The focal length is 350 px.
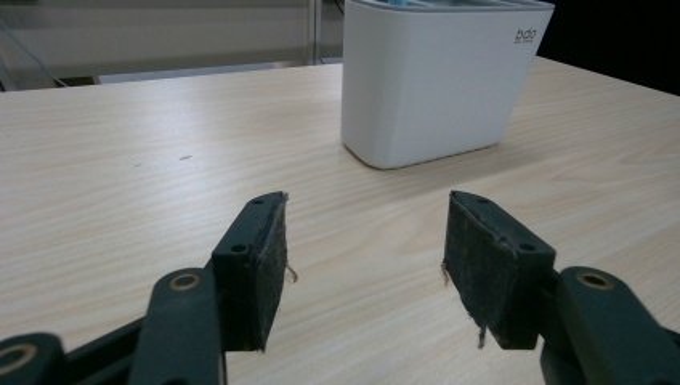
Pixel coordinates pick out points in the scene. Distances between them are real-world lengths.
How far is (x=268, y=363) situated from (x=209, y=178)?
14.3 cm

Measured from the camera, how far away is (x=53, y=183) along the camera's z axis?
0.735 feet

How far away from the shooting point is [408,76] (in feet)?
0.716

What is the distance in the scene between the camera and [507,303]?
0.236ft

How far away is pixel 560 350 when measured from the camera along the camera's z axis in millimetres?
64

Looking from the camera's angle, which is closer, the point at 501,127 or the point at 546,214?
the point at 546,214

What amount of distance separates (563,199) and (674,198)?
90 mm

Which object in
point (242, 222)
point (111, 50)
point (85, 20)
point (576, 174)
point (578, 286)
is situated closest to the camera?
point (578, 286)

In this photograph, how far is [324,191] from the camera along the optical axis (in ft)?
0.773

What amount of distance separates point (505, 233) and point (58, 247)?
0.691 feet

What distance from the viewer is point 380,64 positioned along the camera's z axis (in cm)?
21.8

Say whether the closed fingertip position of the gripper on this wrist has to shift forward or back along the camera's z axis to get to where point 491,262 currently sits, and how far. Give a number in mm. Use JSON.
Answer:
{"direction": "back", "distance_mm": 35}

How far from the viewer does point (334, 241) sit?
197 millimetres

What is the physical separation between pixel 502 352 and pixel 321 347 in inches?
3.04

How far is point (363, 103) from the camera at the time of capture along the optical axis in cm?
24.3

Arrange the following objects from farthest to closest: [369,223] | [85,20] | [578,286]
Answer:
[85,20] → [369,223] → [578,286]

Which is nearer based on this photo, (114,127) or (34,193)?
(34,193)

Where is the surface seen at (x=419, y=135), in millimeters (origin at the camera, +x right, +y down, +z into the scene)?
(59, -41, 253)

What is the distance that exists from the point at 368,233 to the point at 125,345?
15.2 cm

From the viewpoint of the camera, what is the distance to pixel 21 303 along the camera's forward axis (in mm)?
151

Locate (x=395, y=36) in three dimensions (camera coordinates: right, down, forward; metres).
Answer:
(0.033, -0.091, 0.204)

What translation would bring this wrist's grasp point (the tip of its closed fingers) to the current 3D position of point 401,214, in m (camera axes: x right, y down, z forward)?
(0.029, 0.008, 0.108)

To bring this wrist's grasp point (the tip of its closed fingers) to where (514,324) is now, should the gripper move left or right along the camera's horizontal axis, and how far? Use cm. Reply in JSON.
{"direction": "right", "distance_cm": 2.7}

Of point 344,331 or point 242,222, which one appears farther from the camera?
point 344,331

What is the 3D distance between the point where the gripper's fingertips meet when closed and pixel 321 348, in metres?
0.068

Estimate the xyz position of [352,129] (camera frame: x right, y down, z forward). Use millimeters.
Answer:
(10, -48, 267)

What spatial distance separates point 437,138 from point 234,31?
141.9 centimetres
